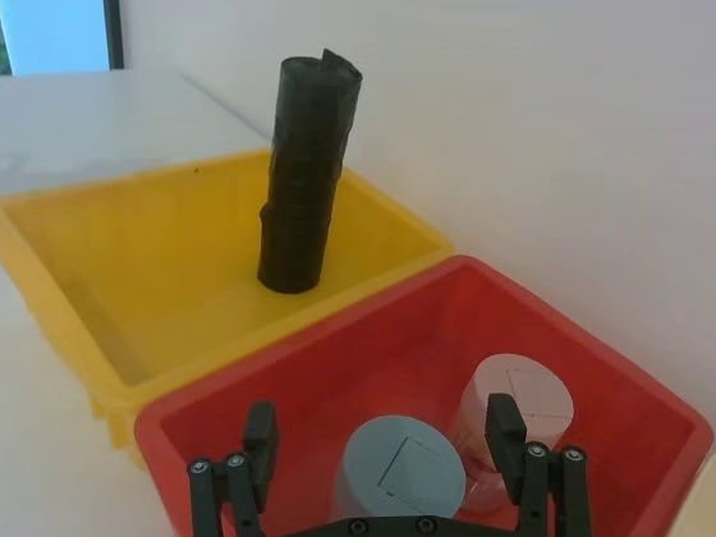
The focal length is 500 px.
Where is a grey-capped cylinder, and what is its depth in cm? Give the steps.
Position in the image: (399, 468)
Edges: (340, 466), (463, 466)
Apparent size = 463 − 340 = 123 px
True size ≈ 4.8 cm
Depth = focal length × true size / apparent size = 500 × 4.8 / 123 = 19.5 cm
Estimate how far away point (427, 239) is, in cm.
34.9
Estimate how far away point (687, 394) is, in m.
0.339
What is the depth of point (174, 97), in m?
0.605
